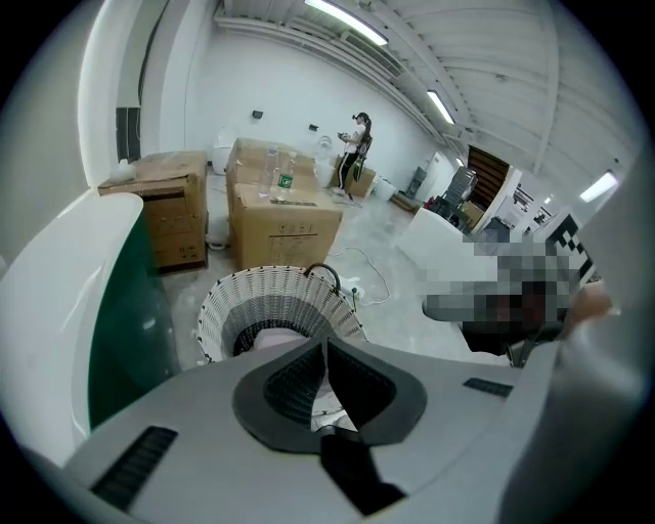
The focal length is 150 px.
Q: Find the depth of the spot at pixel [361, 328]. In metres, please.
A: 0.374m
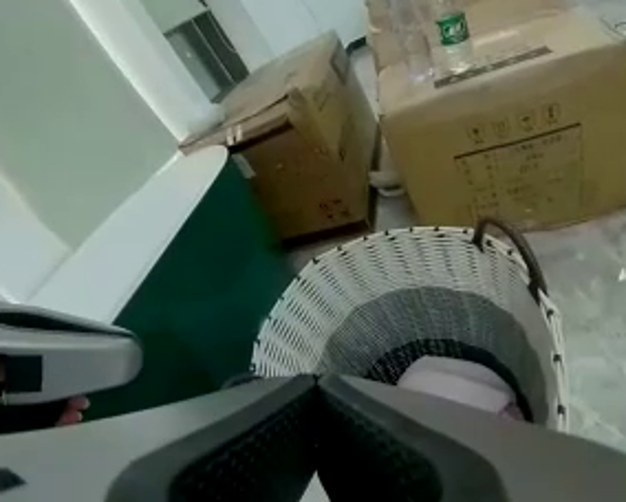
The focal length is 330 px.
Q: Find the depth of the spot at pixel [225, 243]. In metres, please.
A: 0.680m
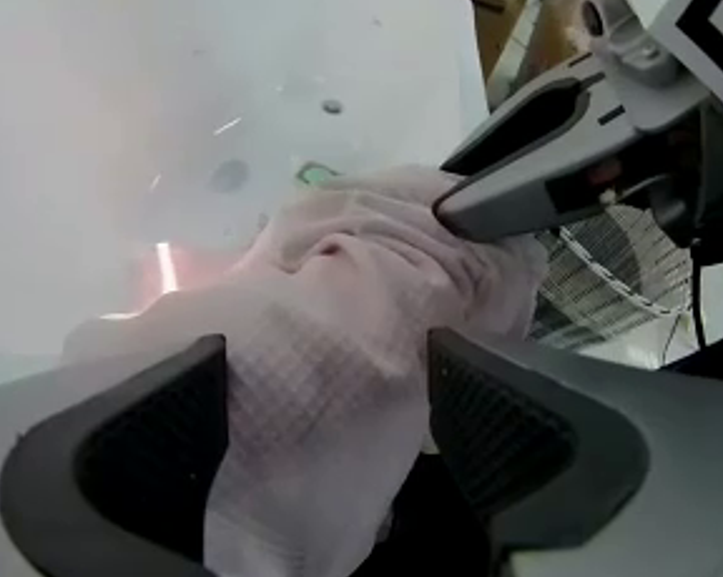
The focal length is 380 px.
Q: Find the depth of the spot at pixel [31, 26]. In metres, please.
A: 0.338m
